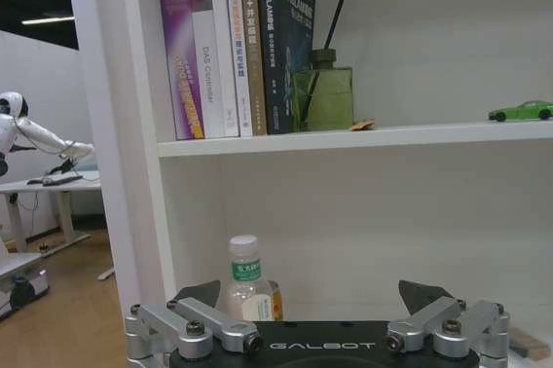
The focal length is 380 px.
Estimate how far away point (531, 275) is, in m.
0.700
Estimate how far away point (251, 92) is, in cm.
51.9
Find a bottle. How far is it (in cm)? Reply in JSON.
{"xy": [322, 88], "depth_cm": 56.4}
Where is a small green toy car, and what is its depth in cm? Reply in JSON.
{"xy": [534, 109], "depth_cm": 47.9}
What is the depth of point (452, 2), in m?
0.626
